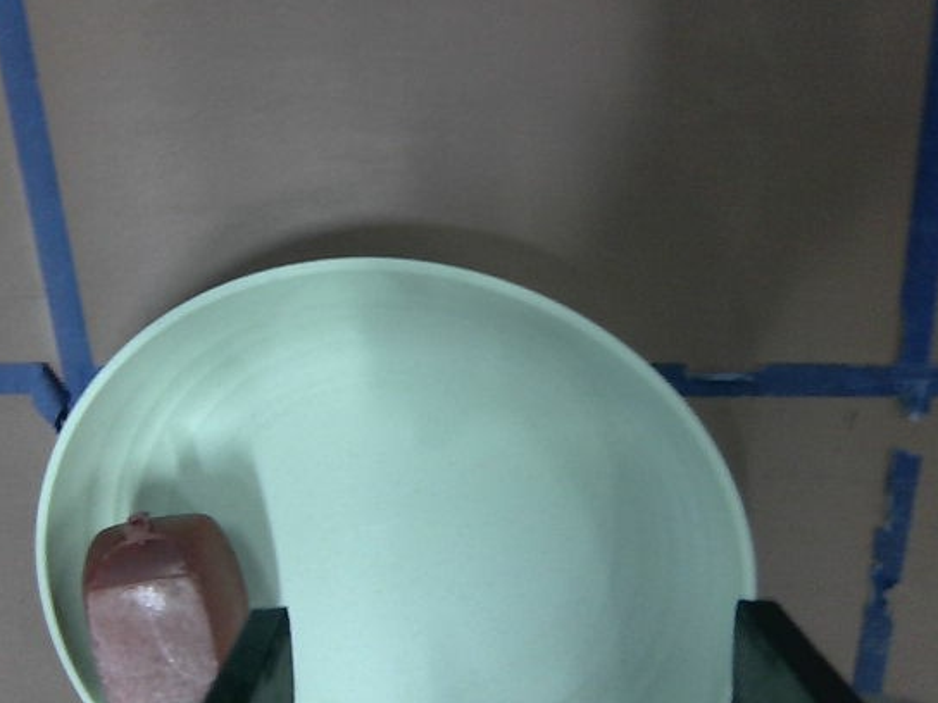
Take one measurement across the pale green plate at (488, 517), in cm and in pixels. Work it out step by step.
Actual span ≈ 18.7 cm
Opposite edges: (40, 508), (740, 508)
Span in the image = 740 − 40 = 700 px
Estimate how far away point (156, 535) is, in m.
0.214
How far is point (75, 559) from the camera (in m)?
0.230
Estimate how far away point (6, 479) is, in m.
0.248
